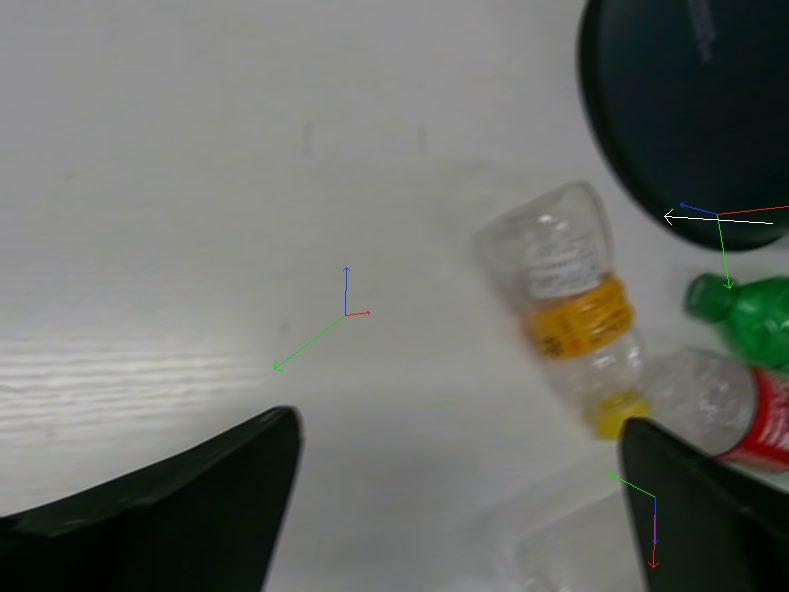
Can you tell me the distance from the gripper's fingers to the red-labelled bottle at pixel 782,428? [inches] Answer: 10.7 inches, roughly.
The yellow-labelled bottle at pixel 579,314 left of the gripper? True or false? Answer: False
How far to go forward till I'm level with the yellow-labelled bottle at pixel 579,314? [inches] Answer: Something like 5.2 inches.
